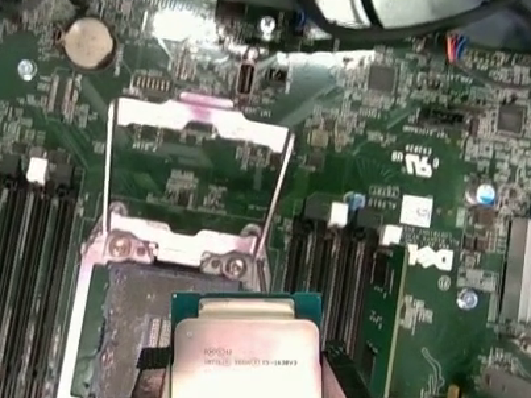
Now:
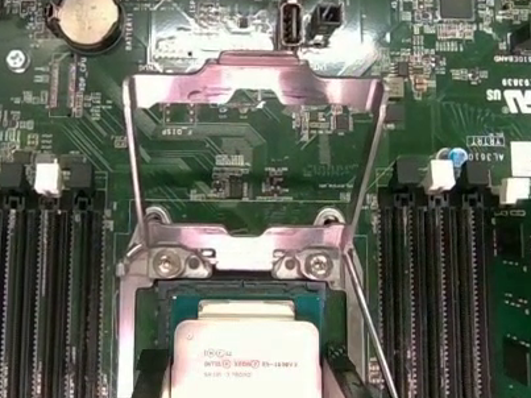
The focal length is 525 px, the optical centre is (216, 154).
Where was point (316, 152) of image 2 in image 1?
[251, 179]
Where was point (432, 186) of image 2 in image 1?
[330, 222]
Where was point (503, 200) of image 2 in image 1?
[381, 241]
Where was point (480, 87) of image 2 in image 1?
[387, 148]
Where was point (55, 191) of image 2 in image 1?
[42, 181]
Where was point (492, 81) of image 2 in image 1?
[398, 145]
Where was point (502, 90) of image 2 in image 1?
[404, 153]
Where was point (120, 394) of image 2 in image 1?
[68, 342]
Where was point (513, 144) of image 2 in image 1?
[404, 197]
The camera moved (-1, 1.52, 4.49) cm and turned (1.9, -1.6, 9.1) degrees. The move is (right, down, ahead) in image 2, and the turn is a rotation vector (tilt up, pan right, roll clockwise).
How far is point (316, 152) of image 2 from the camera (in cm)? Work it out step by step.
Match in image 1: (251, 179)
Lens distortion: small
Without the rotation = (251, 179) rotated by (-1.9, 1.6, -9.1) degrees = (271, 189)
Disparity in x = 271 − 316 = -45 px
Pixels from centre = 271 − 216 = 55 px
Depth = (focal length × move right − pixels from centre × move ahead) / disparity = (525 × (-1) − 55 × 4.49) / (-45) = (-525 − 246.95) / (-45) = -771.95 / (-45) = 17.2 cm
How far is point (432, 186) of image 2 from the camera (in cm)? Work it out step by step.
Match in image 1: (330, 222)
Lens distortion: small
Without the rotation = (330, 222) rotated by (-1.9, 1.6, -9.1) degrees = (357, 220)
Disparity in x = 357 − 432 = -75 px
Pixels from centre = 357 − 216 = 141 px
Depth = (focal length × move right − pixels from centre × move ahead) / disparity = (525 × (-1) − 141 × 4.49) / (-75) = (-525 − 633.09) / (-75) = -1158.09 / (-75) = 15.4 cm
